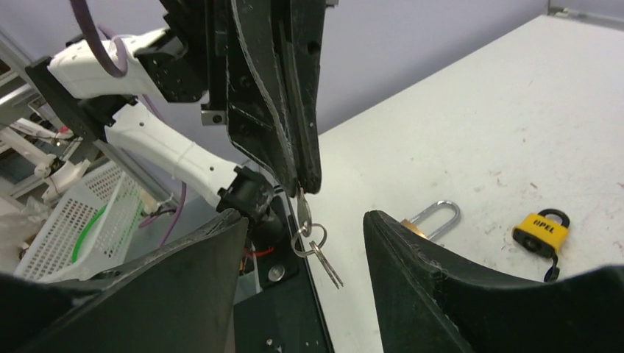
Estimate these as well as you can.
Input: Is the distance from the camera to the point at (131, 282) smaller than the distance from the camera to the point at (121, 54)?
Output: Yes
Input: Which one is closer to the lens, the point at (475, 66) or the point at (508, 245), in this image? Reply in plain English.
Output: The point at (508, 245) is in front.
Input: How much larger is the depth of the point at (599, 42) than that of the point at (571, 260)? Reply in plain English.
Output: Something like 23.2 cm.
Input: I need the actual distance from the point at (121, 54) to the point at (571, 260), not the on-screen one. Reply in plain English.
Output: Close to 54.3 cm.
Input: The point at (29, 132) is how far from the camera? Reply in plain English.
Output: I'd estimate 112.4 cm.
